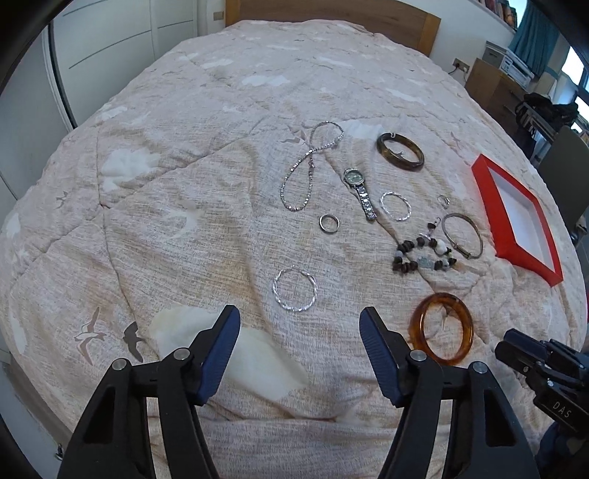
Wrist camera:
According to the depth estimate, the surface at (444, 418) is 13.0 cm from the camera.
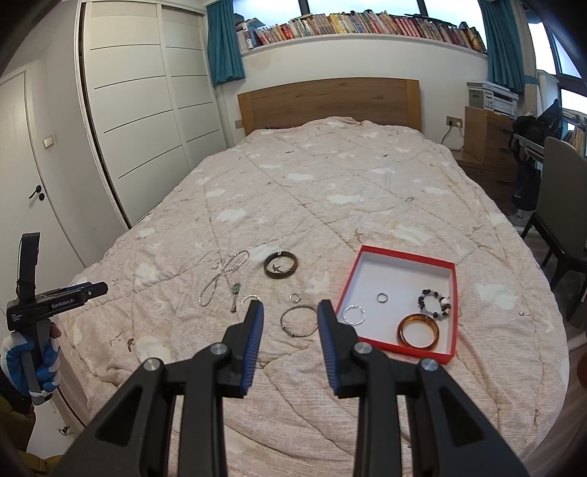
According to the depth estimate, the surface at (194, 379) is 6.0 cm from the camera.
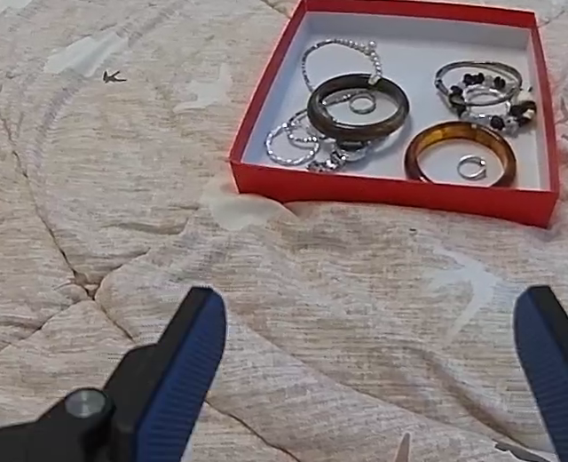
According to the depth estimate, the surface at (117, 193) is 38.5 cm from the camera.
